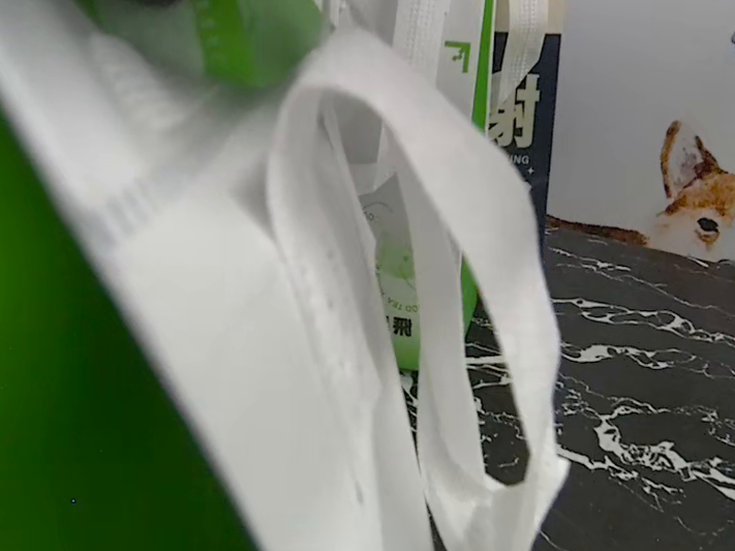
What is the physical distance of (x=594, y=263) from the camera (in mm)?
578

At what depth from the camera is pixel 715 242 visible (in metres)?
0.62

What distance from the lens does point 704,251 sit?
0.63 m

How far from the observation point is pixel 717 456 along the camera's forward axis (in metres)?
0.38

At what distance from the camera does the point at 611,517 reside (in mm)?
345

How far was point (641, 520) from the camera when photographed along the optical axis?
343mm

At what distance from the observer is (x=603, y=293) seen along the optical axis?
53.7cm
